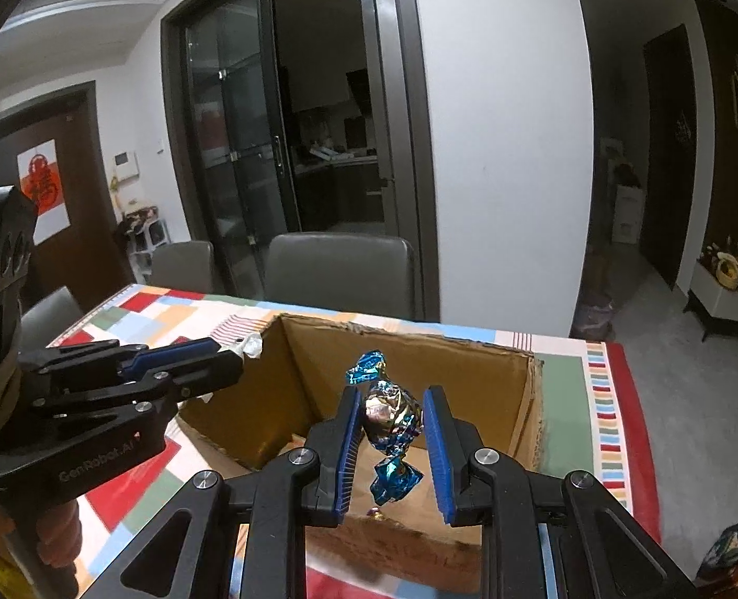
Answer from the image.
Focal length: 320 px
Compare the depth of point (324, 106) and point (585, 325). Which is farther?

point (324, 106)

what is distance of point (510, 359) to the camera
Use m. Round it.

0.2

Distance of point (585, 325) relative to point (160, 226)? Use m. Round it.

2.6

